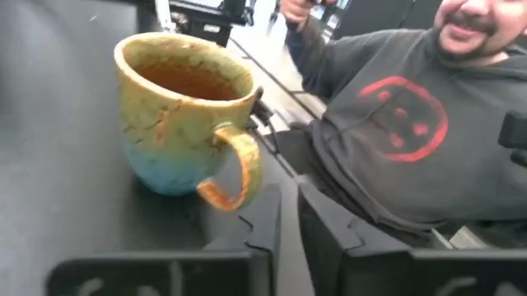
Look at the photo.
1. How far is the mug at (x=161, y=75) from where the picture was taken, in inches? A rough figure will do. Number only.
9
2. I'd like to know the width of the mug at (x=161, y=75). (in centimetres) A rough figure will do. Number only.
9
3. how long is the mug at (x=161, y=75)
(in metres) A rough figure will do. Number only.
0.13
